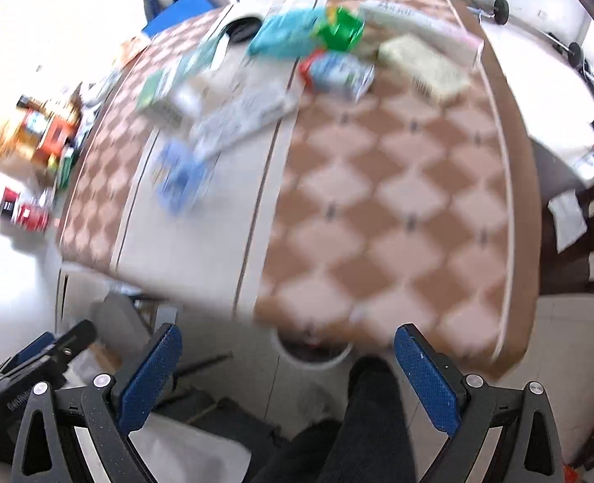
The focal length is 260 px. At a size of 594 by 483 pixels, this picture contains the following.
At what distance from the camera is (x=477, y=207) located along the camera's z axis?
0.216 meters

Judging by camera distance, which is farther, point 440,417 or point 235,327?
point 235,327

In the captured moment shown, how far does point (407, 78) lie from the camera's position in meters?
0.270

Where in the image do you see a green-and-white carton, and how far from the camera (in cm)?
[164, 95], 30.3 cm

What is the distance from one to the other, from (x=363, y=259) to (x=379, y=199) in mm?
63

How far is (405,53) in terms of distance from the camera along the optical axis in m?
0.265

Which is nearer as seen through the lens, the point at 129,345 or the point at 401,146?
the point at 401,146

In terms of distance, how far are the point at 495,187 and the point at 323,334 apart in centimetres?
24.4

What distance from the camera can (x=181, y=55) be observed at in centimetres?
43.3

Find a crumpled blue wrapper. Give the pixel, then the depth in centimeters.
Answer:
(181, 178), 30.0 centimeters

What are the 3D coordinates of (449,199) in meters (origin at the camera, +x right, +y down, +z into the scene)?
(0.156, -0.044, 0.226)

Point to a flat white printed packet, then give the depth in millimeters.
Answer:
(243, 120), 321 millimeters

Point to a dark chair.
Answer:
[589, 219]

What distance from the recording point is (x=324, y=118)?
0.286m

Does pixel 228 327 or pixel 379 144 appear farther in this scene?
pixel 228 327

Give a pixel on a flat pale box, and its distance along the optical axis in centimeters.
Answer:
(422, 65), 25.5 centimeters

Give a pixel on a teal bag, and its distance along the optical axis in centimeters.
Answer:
(285, 32), 31.4 centimeters

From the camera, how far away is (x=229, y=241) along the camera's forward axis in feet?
0.921

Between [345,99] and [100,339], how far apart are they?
41.28 inches

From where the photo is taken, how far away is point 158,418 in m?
0.594

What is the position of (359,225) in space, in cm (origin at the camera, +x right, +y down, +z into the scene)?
(6.1, -1.6, 24.6)

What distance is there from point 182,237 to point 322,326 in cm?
20.1

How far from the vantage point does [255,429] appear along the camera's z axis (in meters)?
0.825
